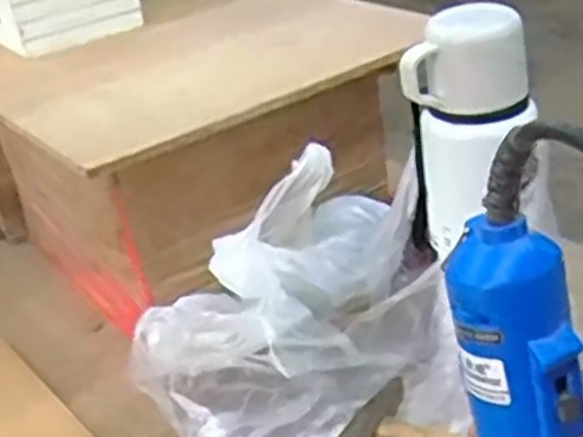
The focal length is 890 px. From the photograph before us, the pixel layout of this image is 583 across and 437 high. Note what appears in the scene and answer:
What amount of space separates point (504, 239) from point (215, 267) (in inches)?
13.79

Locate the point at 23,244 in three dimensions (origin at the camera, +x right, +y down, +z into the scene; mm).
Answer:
(-255, 25, 878)

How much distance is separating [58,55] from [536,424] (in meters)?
0.538

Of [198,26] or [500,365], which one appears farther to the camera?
[198,26]

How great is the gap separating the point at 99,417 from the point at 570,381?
43.9cm

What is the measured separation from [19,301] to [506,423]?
0.582m

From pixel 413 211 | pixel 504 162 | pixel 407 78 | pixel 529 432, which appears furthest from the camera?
pixel 413 211

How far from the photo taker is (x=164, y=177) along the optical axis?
2.048 feet

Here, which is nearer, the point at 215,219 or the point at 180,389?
the point at 180,389

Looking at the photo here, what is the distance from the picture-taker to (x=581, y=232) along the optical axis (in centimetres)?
193.1

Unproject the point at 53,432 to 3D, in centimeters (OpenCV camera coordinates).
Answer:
(-16.2, 14.7, 62.6)

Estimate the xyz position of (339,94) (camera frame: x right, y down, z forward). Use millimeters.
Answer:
(36, -92, 656)

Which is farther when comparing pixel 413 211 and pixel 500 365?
pixel 413 211

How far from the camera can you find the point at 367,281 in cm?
62.2

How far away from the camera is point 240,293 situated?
1.993ft

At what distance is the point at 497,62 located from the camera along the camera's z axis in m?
0.506

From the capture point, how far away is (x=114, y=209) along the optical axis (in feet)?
2.021

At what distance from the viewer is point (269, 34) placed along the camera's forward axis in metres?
0.705

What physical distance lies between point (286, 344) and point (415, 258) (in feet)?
0.422

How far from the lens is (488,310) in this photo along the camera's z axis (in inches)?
10.95

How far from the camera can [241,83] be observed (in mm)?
644

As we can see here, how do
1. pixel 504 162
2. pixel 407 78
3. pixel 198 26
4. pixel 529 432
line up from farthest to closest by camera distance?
pixel 198 26 → pixel 407 78 → pixel 529 432 → pixel 504 162

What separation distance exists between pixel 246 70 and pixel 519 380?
42.1 centimetres
